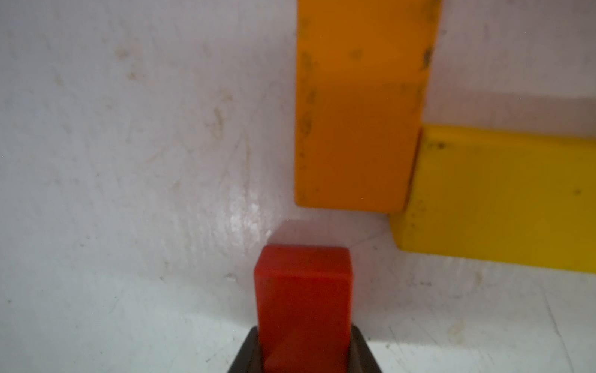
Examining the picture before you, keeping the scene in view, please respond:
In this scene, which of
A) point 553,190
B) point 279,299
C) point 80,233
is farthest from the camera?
point 80,233

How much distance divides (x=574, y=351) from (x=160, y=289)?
15.7 centimetres

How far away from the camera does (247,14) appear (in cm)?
6.6

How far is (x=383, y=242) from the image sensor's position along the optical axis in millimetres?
81

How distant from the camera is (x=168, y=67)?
0.074 metres

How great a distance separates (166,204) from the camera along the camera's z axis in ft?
0.291

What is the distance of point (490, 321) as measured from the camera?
8.5 cm

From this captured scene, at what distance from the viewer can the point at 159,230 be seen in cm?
9.3

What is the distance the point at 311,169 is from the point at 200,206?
45 mm

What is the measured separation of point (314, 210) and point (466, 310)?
0.213 feet

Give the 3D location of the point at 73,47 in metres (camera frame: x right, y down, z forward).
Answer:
(-0.063, -0.036, 0.076)

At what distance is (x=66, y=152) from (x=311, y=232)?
3.31 inches

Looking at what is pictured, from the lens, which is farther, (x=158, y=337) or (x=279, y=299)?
(x=158, y=337)

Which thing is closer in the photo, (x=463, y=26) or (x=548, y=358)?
(x=463, y=26)

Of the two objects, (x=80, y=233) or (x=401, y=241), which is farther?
(x=80, y=233)

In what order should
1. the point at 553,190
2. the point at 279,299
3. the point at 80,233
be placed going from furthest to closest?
1. the point at 80,233
2. the point at 279,299
3. the point at 553,190

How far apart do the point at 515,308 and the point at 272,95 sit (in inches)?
4.12

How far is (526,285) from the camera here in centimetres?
7.8

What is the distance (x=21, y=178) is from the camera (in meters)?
0.094

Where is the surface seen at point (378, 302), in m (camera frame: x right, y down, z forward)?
(0.030, 0.040, 0.089)

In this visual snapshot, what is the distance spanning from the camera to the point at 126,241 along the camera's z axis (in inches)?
3.79

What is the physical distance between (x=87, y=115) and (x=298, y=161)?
69mm

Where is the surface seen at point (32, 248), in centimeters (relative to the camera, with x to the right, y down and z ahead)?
(-10.3, 2.3, 10.4)
